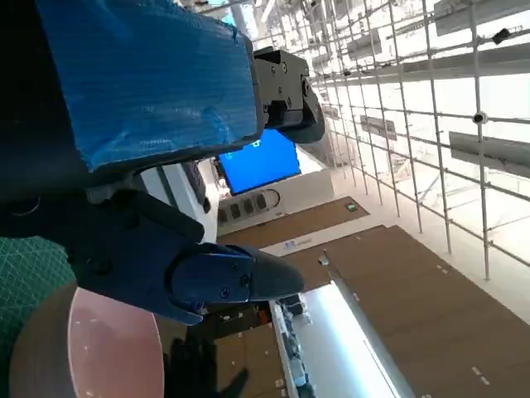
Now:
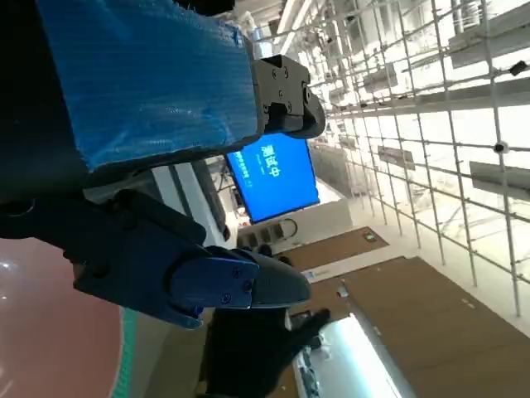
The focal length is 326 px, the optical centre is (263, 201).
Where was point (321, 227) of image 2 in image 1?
[304, 197]
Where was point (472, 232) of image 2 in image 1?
[449, 201]
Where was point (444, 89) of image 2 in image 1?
[427, 57]
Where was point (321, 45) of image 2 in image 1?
[305, 8]
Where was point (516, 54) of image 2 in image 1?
[500, 21]
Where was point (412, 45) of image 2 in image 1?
[398, 9]
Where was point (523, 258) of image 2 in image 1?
[495, 225]
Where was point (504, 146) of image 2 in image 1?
[483, 116]
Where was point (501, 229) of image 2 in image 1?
[476, 198]
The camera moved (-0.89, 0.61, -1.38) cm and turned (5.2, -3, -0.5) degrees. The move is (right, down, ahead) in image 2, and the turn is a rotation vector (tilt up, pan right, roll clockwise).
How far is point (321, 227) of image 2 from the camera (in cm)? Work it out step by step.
In image 1: (304, 197)
Lens distortion: small
With the camera's turn undone = (304, 197) rotated by (-5.2, 3, 0.5) degrees = (322, 227)
Shift in x = 322 - 321 = 1 px, too small to triangulate
Depth: about 467.7 cm
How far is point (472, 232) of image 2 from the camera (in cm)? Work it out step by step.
In image 1: (449, 201)
Lens distortion: small
With the camera's turn undone = (449, 201) rotated by (-5.2, 3, 0.5) degrees = (473, 233)
Shift in x = 473 - 472 = 1 px, too small to triangulate
Depth: about 337.9 cm
